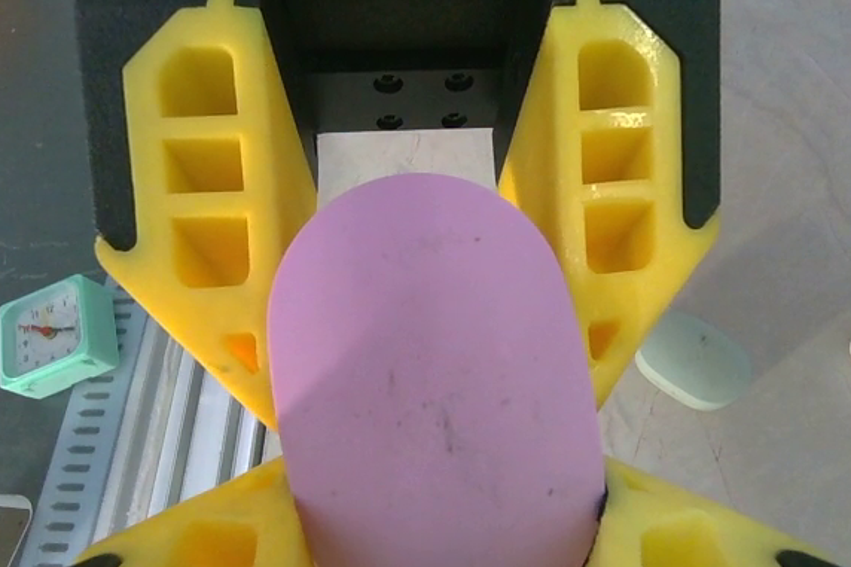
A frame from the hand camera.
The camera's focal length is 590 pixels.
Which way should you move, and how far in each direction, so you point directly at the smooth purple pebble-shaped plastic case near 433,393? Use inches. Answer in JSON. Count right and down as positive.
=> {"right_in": -0.1, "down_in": -1.1}
